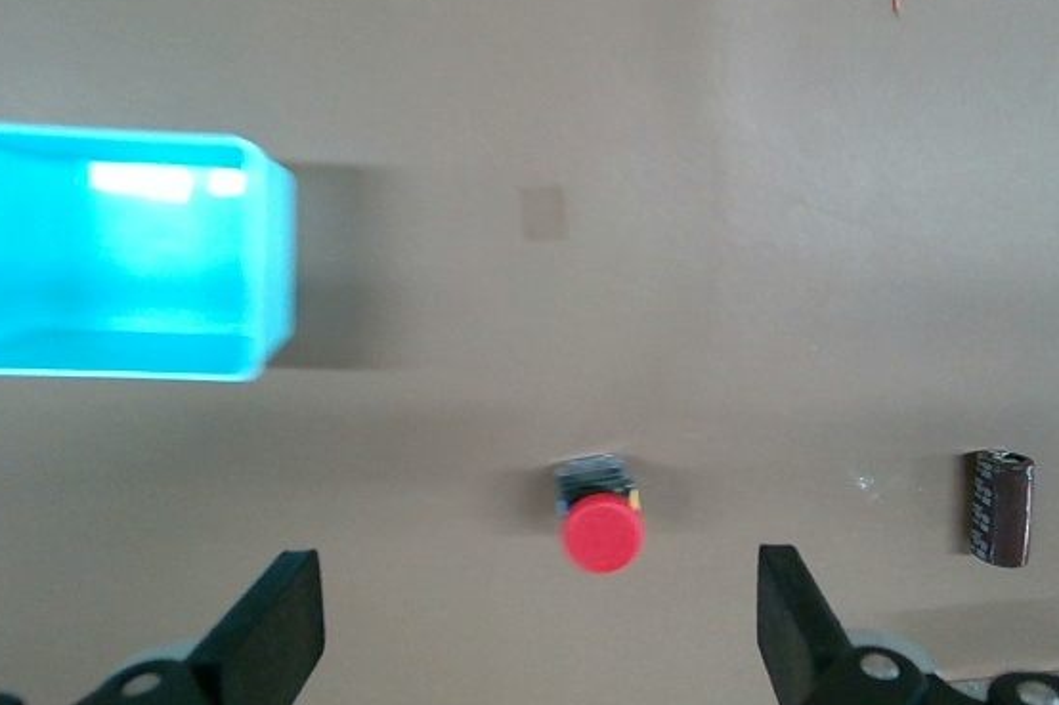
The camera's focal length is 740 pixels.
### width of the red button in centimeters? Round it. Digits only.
4

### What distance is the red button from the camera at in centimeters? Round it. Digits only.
35

